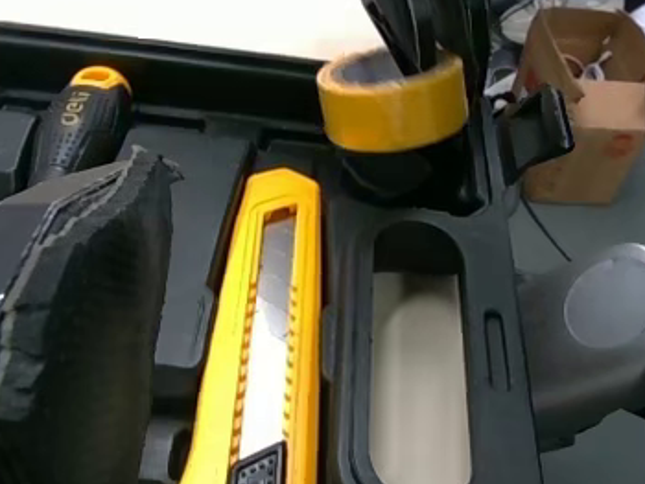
Query: Range to pixel <369, 149>, in meters?
Result: 0.222
Query: Please report the distance between the lens and pixel <190, 459>. I need it in meters.
Result: 0.171
Query: What distance is there between pixel <526, 424> and pixel <190, 459>, in meters?
Result: 0.082
Query: How long would a straight line from pixel <218, 120> to pixel <98, 273> be, in meters?
Result: 0.202
Query: how far away is pixel <218, 120> from the camera in this shot
I need it in meters.
Result: 0.266
